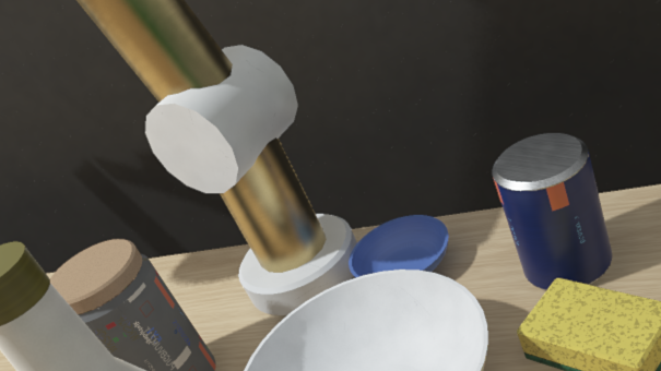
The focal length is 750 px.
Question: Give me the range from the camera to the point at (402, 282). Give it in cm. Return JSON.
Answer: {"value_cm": 60.8}

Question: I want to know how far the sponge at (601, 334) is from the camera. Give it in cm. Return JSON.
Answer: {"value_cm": 50.0}

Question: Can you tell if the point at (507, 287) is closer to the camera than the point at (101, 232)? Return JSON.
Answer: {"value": true}

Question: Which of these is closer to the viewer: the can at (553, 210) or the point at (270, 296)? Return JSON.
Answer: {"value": "can at (553, 210)"}

